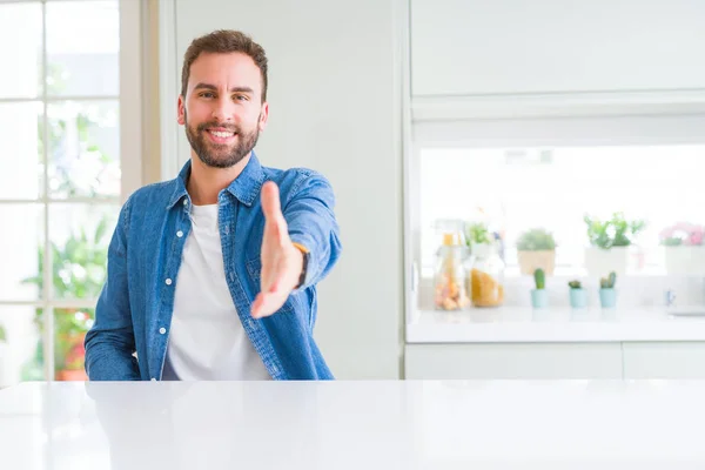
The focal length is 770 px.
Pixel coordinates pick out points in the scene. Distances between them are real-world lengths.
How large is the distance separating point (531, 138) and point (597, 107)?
296 millimetres

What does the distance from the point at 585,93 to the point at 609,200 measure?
669 mm

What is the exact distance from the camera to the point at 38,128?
8.64 feet

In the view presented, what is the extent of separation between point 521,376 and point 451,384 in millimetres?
1248

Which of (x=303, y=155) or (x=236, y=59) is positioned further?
(x=303, y=155)

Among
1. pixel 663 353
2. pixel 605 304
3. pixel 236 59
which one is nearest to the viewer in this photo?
pixel 236 59

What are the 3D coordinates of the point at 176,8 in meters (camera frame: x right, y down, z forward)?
(-0.54, -0.69, 2.36)

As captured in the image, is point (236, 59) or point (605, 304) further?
point (605, 304)

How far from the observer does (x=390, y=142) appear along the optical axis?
7.54ft

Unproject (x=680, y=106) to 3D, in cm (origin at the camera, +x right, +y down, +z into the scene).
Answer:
(114, -45, 267)

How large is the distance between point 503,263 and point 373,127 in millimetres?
929

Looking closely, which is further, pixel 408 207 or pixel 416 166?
pixel 416 166

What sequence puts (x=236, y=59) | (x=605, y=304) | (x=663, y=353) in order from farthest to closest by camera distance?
1. (x=605, y=304)
2. (x=663, y=353)
3. (x=236, y=59)

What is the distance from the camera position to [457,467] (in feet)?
2.30

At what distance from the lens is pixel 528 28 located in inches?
93.9

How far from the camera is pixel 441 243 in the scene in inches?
114

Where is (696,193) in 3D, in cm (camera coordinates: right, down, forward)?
(130, -16, 291)

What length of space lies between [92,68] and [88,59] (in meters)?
0.03

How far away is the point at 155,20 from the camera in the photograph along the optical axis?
99.3 inches

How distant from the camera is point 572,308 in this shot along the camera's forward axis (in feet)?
8.96

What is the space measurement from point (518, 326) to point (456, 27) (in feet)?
3.09

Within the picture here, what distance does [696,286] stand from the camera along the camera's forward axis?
9.40ft

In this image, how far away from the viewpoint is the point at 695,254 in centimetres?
288
